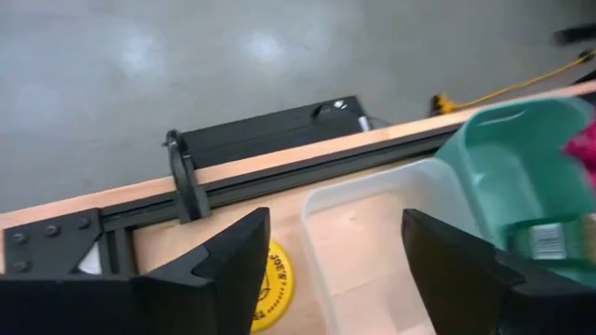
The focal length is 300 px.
the depth at the spot at pixel (74,148)? [mm] 1049 millimetres
What's the depth of the spot at pixel (162,117) in this frame? [mm] 1134 millimetres
Report the depth value at the spot at pixel (183,14). [mm] 1277 millimetres
Distance from camera to the spot at pixel (198,150): does it exceed 800 millimetres? No
From where this photo was taken, how far away is the spot at pixel (495,149)? [mm] 319 millimetres
Would you say the spot at pixel (408,294) lies more than 500 millimetres from where the camera is? No
Judging from the image, how far is the spot at pixel (162,117) from the spot at pixel (408,294)? [mm] 1108 millimetres
